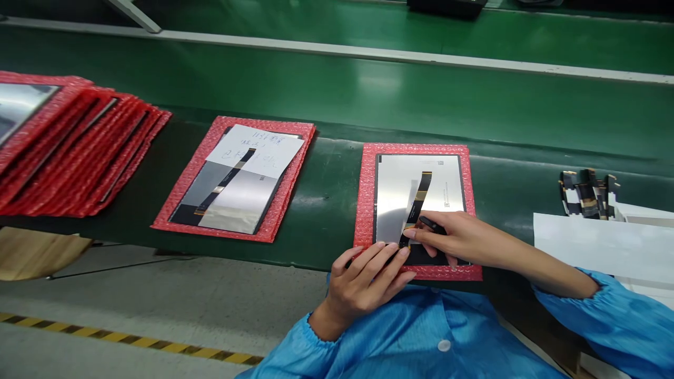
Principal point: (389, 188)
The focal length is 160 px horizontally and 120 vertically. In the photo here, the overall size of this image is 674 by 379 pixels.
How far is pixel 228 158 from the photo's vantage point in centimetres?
29.7

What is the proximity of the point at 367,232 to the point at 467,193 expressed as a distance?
7.36 inches

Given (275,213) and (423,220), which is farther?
(275,213)

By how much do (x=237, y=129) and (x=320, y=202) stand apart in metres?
0.250

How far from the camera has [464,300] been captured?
334 millimetres

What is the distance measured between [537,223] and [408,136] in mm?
305

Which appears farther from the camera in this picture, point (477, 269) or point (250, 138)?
point (250, 138)

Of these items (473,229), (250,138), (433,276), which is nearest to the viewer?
(473,229)

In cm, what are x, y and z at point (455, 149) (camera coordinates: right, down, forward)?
(12.1, -9.5, 30.1)

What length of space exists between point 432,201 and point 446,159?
0.104m

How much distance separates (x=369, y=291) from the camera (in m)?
0.204

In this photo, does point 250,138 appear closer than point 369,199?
No

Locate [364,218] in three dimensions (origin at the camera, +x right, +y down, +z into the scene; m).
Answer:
(-0.041, 0.065, 0.264)

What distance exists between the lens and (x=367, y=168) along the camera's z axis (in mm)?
288

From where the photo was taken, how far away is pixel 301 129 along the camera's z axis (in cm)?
31.1

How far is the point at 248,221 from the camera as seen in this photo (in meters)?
0.264

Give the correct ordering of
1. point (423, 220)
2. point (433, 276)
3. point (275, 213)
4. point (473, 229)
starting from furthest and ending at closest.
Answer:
point (275, 213) > point (433, 276) > point (423, 220) > point (473, 229)

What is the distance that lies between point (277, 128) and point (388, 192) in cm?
27.1

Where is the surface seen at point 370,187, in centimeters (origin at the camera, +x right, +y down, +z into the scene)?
(-3.2, -0.2, 27.9)

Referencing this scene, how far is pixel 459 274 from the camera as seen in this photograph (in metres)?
0.244

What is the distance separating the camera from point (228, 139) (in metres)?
0.308

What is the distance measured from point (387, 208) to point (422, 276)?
0.142 m

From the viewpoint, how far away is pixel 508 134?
335 millimetres
